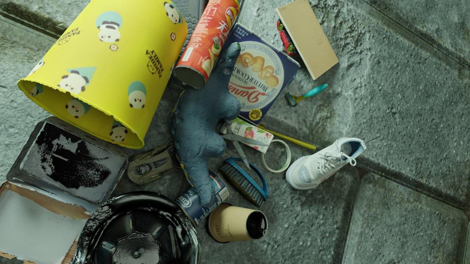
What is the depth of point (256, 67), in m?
0.770
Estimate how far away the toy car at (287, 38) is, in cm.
90.5
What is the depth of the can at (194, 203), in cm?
75.4
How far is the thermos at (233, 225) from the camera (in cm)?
75.1
